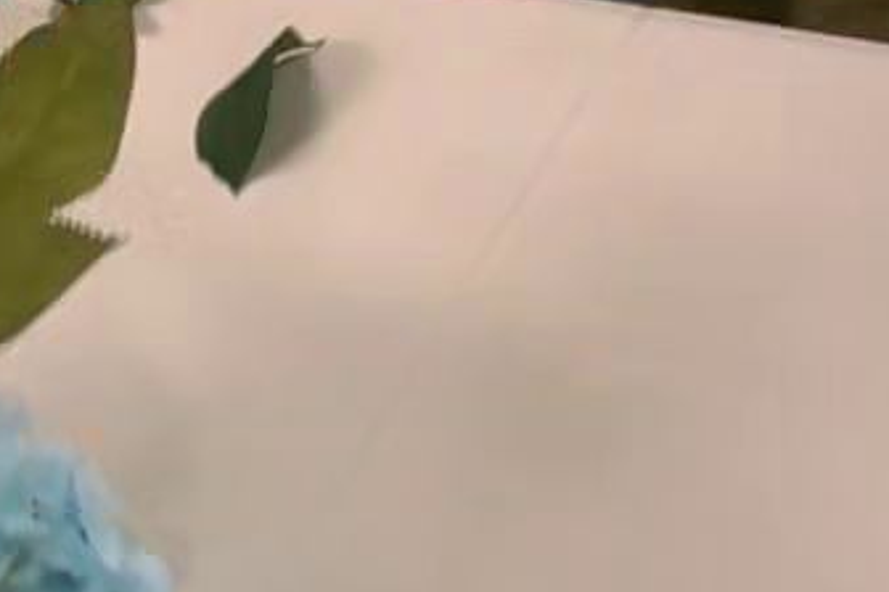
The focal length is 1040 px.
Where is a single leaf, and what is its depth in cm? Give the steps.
Location: (255, 107)
Endpoints: (212, 169), (285, 29)
Size in pixels = √((285 - 212)² + (169 - 29)²) = 158 px
Physical size ≈ 9.0 cm
Distance from the camera = focal length × physical size / size in pixels = 1040 × 9.0 / 158 = 59.2 cm
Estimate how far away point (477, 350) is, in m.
0.447
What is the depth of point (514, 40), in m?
0.568
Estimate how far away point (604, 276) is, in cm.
44.9
